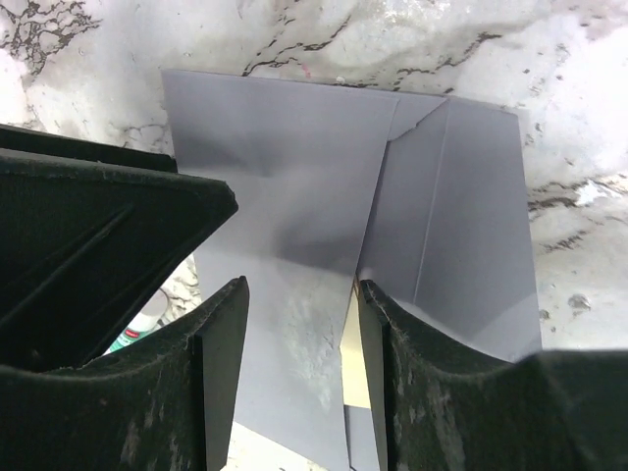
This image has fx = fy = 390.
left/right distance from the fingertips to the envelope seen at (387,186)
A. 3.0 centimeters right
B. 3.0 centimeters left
A. 3.0 centimeters right
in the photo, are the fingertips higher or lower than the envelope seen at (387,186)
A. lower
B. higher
A. lower
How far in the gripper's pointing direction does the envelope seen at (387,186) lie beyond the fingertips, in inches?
0.7 inches
